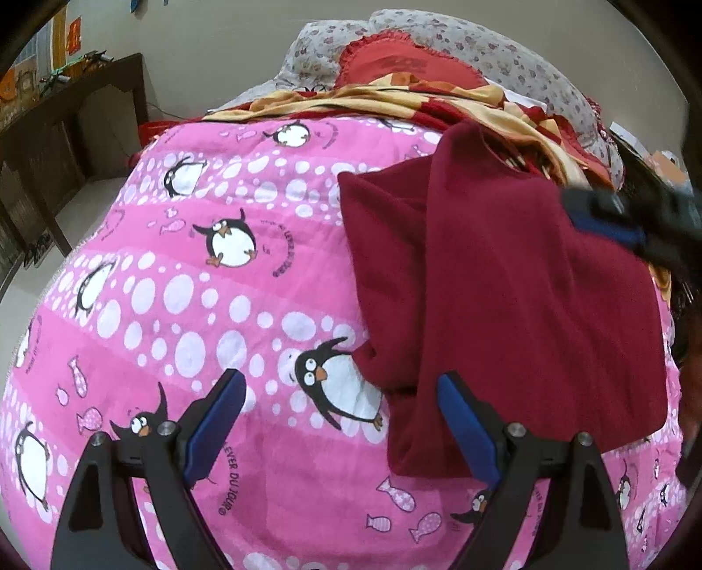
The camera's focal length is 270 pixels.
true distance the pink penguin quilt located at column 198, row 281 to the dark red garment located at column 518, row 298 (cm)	20.3
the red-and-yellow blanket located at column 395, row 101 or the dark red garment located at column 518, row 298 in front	dark red garment
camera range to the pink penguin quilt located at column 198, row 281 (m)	0.145
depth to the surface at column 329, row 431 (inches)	5.0
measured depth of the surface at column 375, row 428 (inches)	5.2
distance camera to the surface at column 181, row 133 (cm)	22.5
